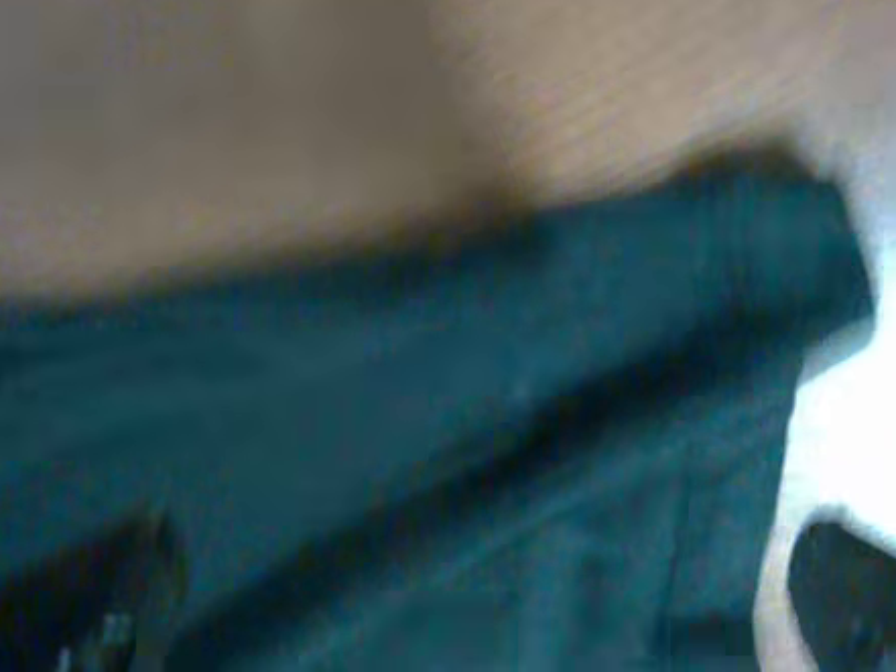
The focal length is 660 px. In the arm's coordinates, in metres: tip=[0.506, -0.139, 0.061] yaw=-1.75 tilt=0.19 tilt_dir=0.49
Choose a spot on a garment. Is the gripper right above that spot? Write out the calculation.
Garment: at (450, 445)
Where the gripper would land: (523, 360)
Gap right in the image ~ -0.020 m
Gap up in the image ~ -0.026 m
Image right, in the arm's axes = (cos(yaw), sin(yaw)) = (cos(-1.75), sin(-1.75)) = (-0.178, -0.984)
Image up, in the arm's axes = (-sin(yaw), cos(yaw)) = (0.984, -0.178)
Move = gap right * image right + gap up * image up = -0.020 * (-0.178, -0.984) + (-0.026) * (0.984, -0.178) = (-0.022, 0.024) m
Goal = tip + move = (0.506, -0.139) + (-0.022, 0.024) = (0.484, -0.115) m
Length of the move = sqrt((-0.022)**2 + 0.024**2) = 0.033 m
Lined up (within 0.02 m)? 0.033 >= 0.02, so no
